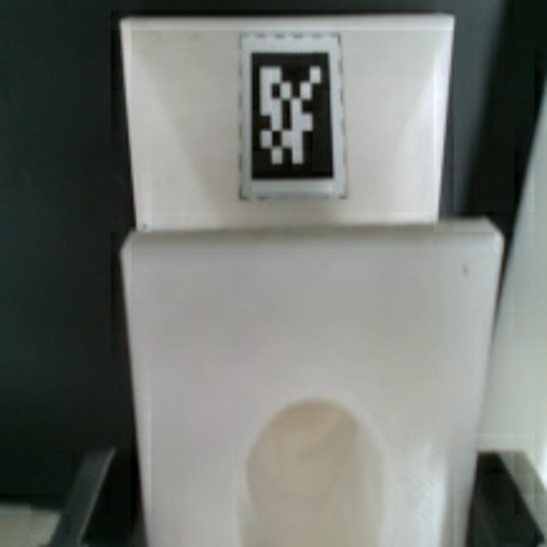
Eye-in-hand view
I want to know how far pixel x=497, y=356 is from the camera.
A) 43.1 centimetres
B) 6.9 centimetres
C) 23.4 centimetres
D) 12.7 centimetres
D)

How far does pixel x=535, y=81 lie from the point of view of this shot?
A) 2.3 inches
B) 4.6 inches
B)

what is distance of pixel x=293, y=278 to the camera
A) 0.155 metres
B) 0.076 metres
B)

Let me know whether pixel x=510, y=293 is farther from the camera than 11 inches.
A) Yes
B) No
B)

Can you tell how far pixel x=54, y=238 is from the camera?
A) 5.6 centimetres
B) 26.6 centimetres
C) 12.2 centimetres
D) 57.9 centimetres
C)

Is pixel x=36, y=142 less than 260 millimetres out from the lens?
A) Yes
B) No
A)

